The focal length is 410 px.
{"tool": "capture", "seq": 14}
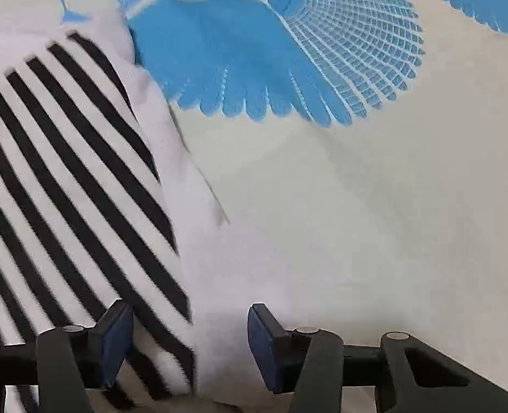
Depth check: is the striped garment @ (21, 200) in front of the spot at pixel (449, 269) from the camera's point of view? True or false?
true
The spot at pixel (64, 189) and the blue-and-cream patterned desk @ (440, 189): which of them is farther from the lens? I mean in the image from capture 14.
the blue-and-cream patterned desk @ (440, 189)
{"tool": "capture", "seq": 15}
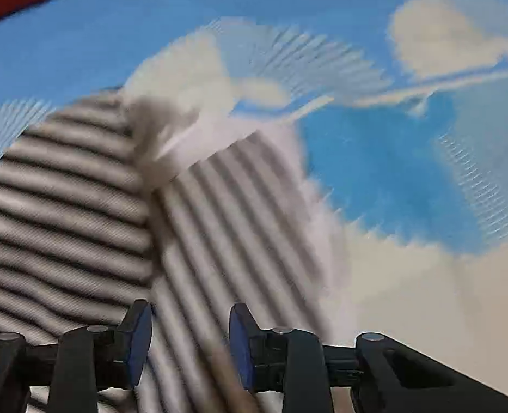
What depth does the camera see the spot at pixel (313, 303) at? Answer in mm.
218 mm
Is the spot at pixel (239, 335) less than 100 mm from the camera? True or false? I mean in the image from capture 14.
false
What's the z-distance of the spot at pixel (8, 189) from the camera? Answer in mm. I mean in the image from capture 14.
172 mm
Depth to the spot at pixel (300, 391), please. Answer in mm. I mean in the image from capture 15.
71 mm
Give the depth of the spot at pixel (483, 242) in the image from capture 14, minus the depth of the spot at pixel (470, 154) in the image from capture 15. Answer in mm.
-82 mm
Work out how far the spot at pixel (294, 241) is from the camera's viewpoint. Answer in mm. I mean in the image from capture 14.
198 mm
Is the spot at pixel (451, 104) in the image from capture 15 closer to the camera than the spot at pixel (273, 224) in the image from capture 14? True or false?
false
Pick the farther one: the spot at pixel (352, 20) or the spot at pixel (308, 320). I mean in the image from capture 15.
the spot at pixel (352, 20)
